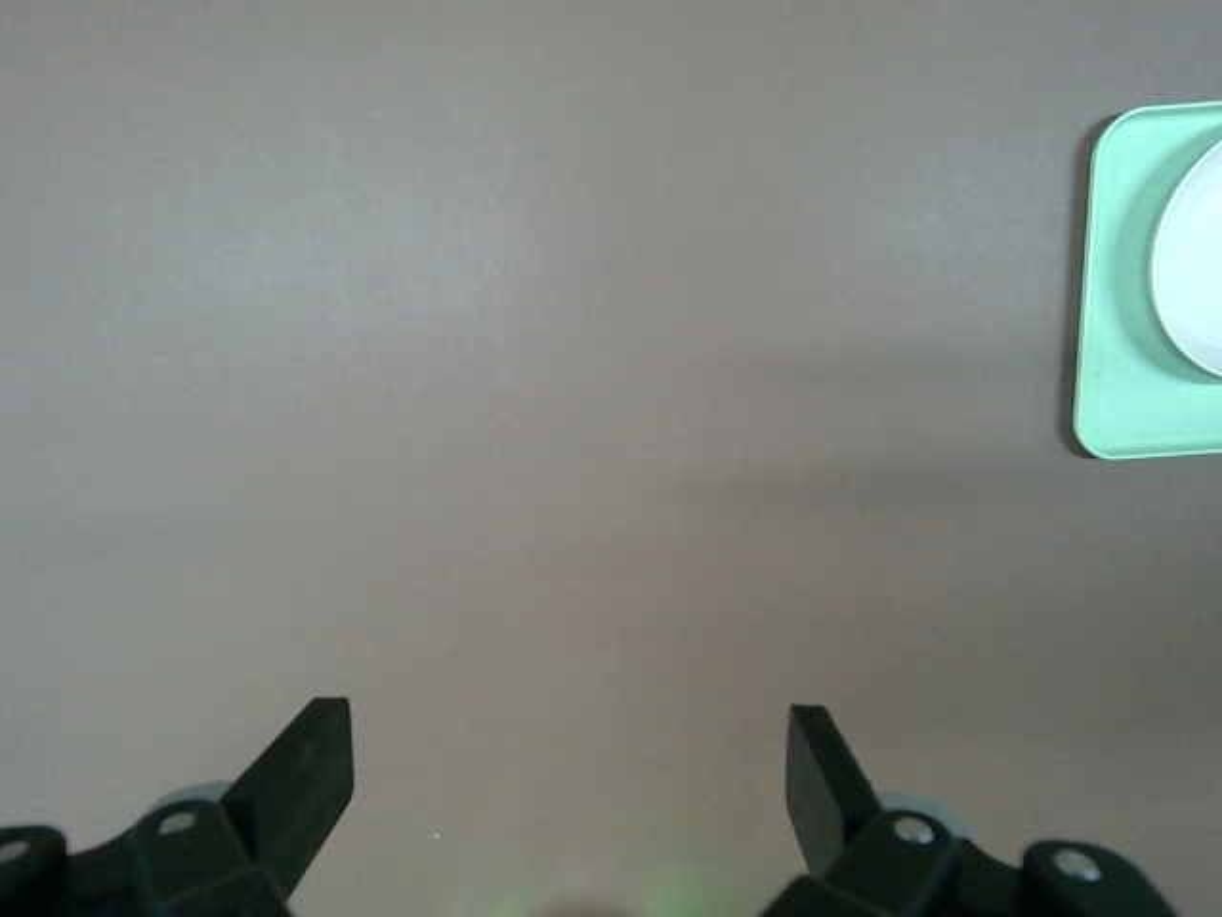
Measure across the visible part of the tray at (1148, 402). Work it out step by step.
Physical size ≈ 26.4 cm
Edges: (1147, 107), (1147, 455)
Apparent size = 455 - 107 = 348 px
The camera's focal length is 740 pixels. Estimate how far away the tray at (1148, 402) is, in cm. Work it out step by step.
Depth = focal length × physical size / apparent size = 740 × 26.4 / 348 = 56.1 cm
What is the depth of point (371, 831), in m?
0.680
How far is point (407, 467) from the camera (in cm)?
60.7
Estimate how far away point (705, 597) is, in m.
0.628
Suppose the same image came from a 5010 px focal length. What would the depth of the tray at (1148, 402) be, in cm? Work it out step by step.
Depth = focal length × physical size / apparent size = 5010 × 26.4 / 348 = 380.1 cm
